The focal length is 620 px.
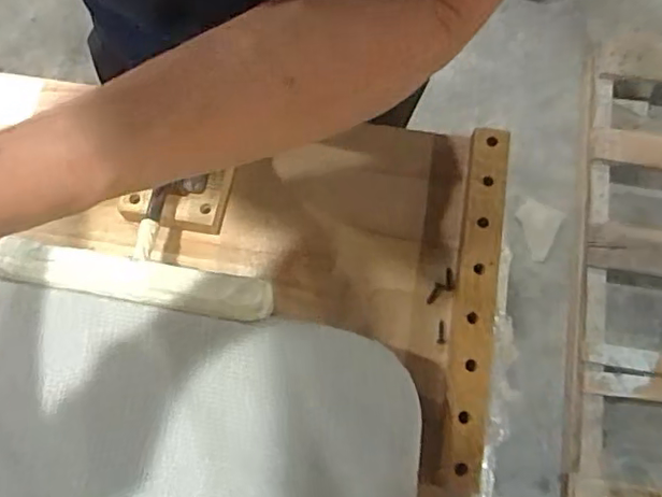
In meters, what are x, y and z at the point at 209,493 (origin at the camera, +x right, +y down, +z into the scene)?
(-0.081, 0.163, 0.409)

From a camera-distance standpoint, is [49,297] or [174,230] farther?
[174,230]

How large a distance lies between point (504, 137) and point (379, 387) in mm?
249

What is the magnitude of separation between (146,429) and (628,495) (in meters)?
0.941

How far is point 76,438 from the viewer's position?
417 mm

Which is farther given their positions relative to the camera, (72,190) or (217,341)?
(217,341)

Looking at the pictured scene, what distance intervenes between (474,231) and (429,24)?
0.910ft

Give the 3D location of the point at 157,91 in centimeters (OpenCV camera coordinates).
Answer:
(-6.6, -5.9, 23.1)

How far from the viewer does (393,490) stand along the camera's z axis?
0.425 m

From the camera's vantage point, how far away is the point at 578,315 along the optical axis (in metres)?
1.204

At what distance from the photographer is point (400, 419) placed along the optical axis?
43.7 cm

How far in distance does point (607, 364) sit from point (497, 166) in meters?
0.749

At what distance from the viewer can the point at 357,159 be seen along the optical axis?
549 mm

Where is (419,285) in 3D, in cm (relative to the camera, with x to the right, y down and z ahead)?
(7.4, 3.1, 51.9)

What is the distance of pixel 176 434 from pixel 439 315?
22.6 cm

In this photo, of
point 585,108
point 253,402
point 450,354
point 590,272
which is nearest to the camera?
point 253,402

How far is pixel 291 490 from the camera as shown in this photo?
1.351 feet

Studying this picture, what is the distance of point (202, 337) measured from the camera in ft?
1.427

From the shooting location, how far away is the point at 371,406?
0.433 metres

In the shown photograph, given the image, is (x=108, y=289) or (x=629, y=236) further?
(x=629, y=236)

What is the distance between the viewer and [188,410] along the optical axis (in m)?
0.421

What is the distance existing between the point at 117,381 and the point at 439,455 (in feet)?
0.788

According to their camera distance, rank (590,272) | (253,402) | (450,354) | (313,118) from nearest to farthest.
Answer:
(313,118), (253,402), (450,354), (590,272)
